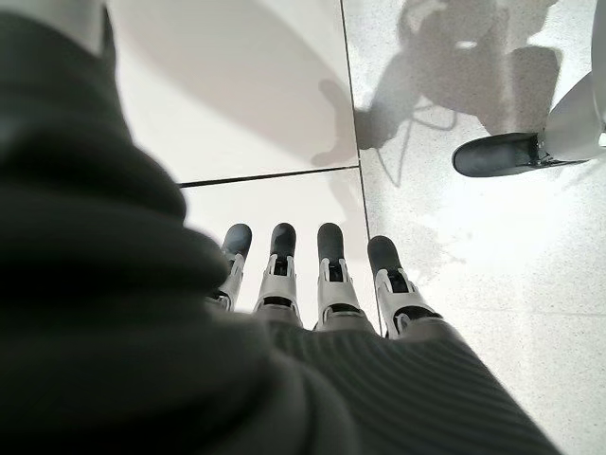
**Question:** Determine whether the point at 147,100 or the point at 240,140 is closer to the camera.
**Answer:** It's the point at 147,100.

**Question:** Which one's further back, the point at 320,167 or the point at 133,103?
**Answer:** The point at 320,167 is further away.

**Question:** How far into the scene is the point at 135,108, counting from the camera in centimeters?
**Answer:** I'd say 15.3 cm.

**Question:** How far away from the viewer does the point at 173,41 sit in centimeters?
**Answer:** The camera is 17.4 cm from the point at 173,41.

